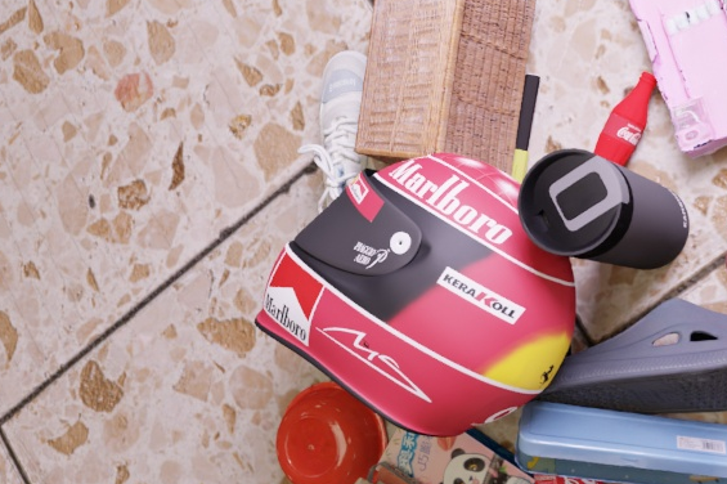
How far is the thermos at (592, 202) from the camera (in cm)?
100.2
